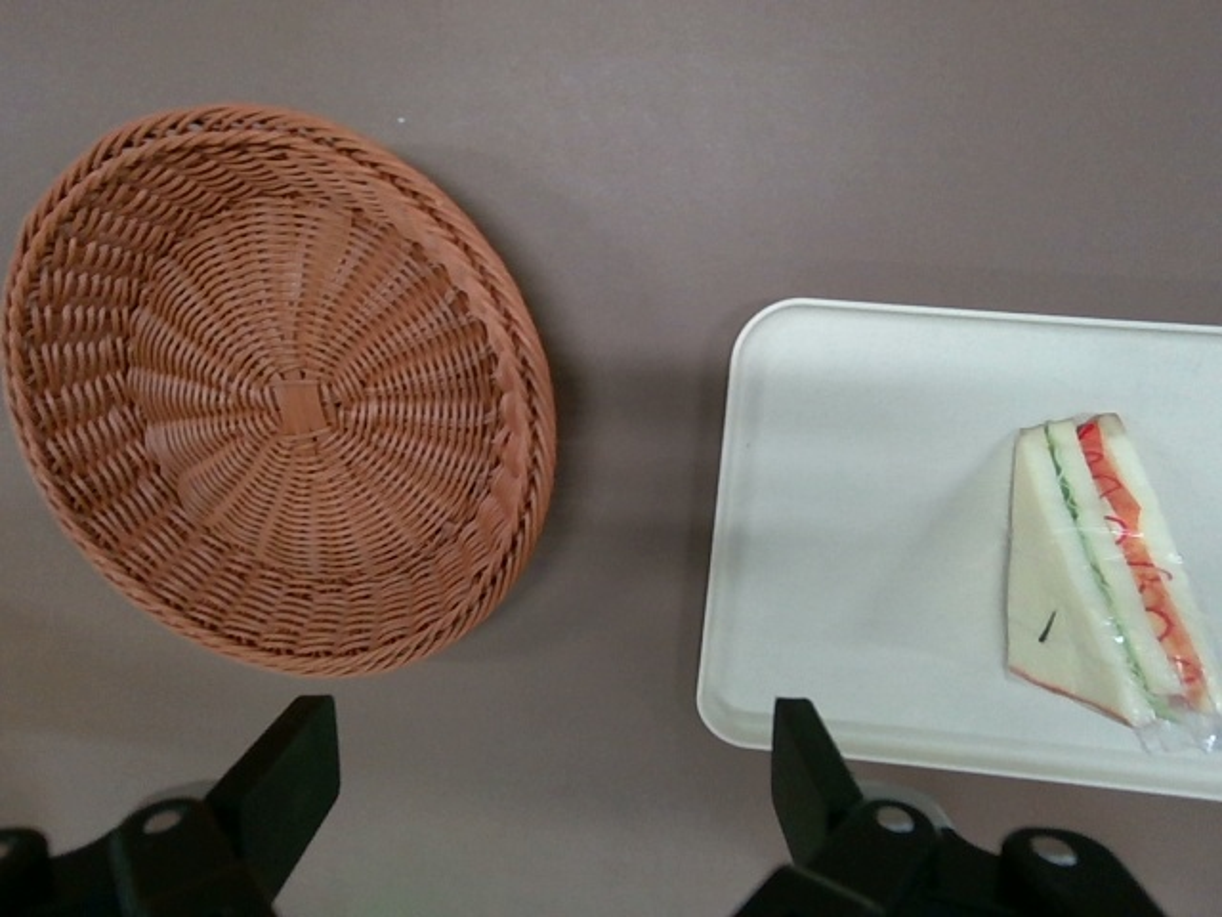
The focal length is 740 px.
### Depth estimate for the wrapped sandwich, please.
331 mm

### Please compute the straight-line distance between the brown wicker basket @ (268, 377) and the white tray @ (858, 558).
342 mm

